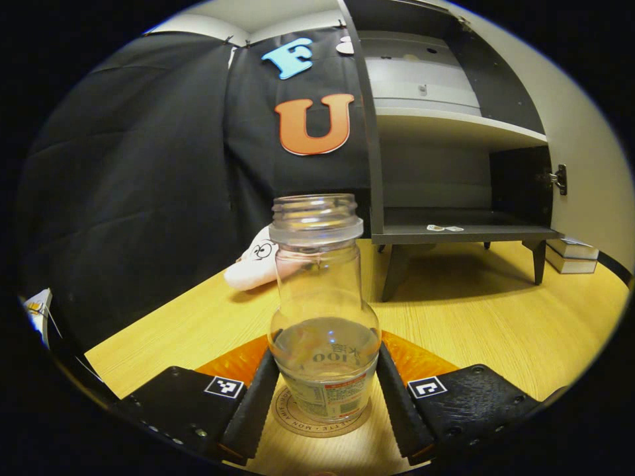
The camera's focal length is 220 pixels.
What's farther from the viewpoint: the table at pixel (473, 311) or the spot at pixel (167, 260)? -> The spot at pixel (167, 260).
